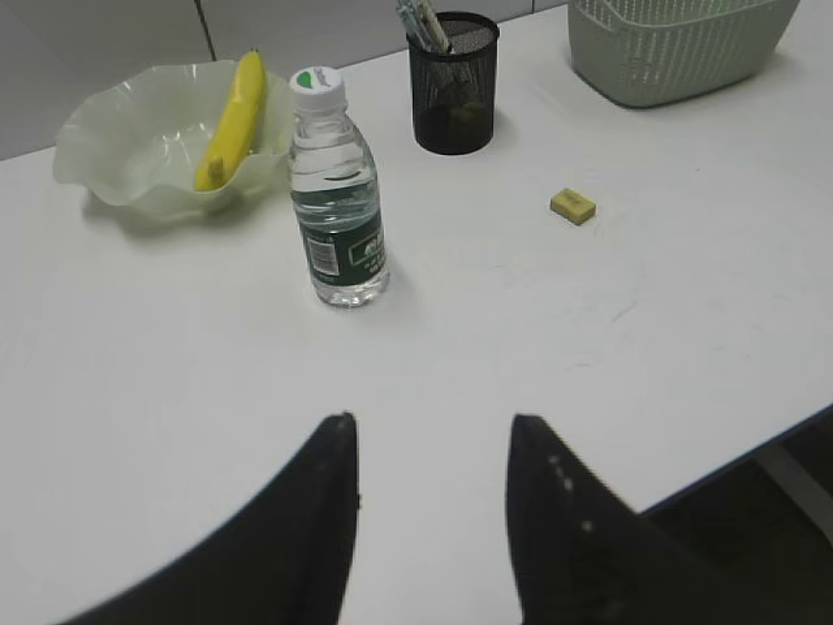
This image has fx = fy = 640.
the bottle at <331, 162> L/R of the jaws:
Left
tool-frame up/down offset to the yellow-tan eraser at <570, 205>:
4.9 centimeters down
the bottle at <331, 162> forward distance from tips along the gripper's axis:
29.1 centimeters
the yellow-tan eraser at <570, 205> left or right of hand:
Right
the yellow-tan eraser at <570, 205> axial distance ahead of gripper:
41.6 centimeters
